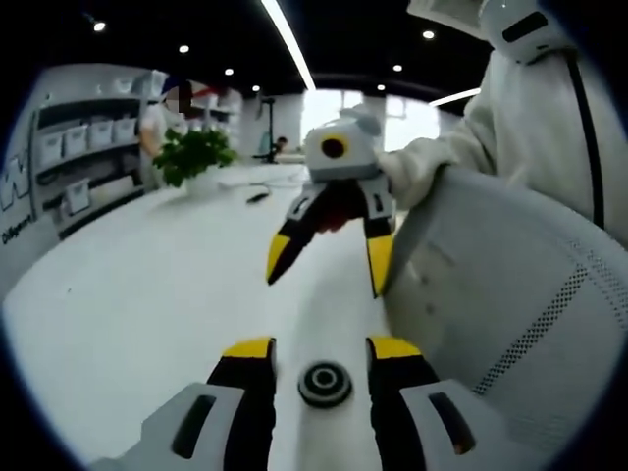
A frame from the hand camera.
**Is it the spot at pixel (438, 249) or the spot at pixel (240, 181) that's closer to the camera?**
The spot at pixel (438, 249)

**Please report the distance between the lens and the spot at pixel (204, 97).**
2.394 m

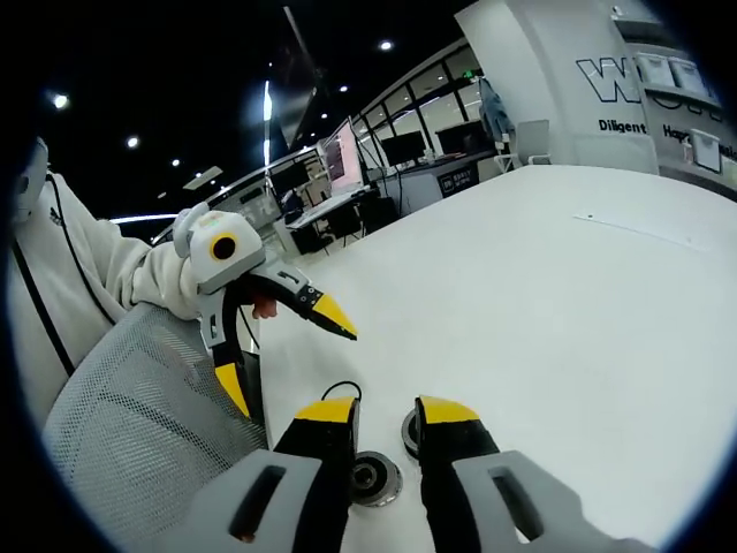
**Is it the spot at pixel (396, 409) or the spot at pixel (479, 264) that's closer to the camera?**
The spot at pixel (396, 409)

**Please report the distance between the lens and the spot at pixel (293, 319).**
0.400 m

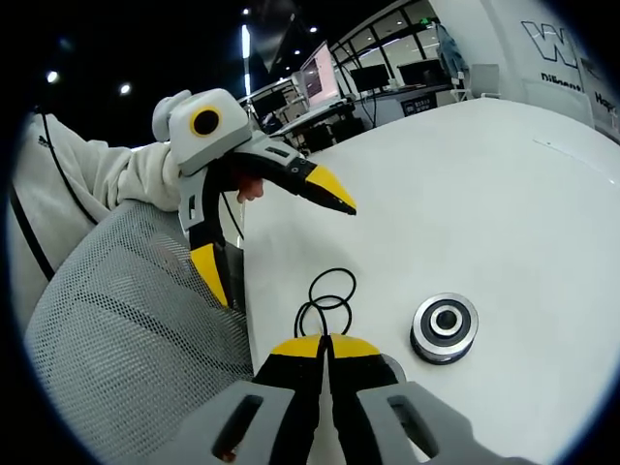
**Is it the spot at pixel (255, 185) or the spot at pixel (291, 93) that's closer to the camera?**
The spot at pixel (255, 185)

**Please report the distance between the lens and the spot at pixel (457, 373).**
0.081 m

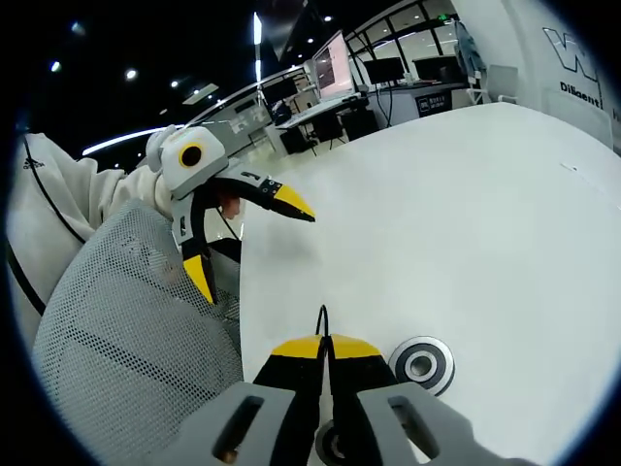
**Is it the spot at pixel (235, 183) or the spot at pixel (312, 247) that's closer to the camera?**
The spot at pixel (235, 183)

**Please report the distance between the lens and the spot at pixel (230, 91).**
3.719 m

